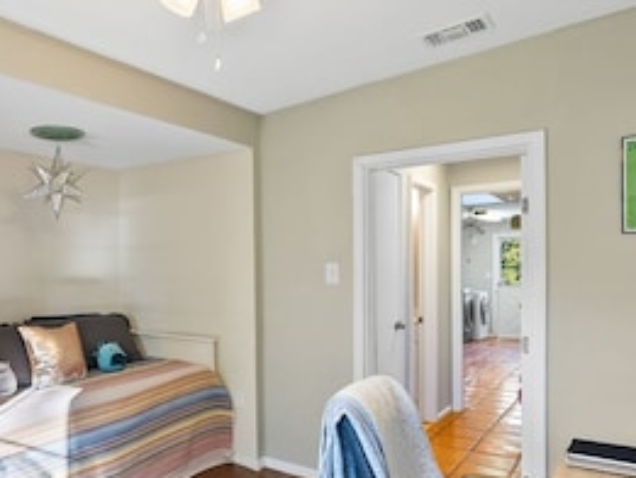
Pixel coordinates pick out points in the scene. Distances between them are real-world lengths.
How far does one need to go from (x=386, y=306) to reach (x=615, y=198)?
1.47 meters

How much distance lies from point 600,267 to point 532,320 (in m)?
0.38

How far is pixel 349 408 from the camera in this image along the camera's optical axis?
58.0 inches

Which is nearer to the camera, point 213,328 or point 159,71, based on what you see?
point 159,71

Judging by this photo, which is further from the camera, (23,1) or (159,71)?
(159,71)

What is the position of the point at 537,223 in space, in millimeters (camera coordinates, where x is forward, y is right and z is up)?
(3141, 968, 62)

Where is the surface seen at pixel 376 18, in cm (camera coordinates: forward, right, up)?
(267, 19, 95)

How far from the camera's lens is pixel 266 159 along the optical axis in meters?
3.95

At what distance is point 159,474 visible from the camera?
3129 mm

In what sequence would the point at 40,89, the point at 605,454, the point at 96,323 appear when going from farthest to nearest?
the point at 96,323
the point at 40,89
the point at 605,454

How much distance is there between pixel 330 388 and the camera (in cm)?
370

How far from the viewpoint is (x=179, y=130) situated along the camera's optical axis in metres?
3.31

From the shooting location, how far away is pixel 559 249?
10.2 ft

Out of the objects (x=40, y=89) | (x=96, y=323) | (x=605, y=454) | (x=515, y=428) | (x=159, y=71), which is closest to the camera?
(x=605, y=454)

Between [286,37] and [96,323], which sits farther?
[96,323]

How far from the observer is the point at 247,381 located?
3.78 meters

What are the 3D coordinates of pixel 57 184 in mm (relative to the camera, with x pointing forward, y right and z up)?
(3448, -1756, 368)

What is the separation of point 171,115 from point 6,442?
1.96 m

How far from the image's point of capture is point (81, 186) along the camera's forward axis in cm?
407

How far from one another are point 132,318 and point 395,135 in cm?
234

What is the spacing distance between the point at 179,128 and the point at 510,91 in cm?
173

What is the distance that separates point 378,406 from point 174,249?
9.11 ft

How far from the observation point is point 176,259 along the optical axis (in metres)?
4.06
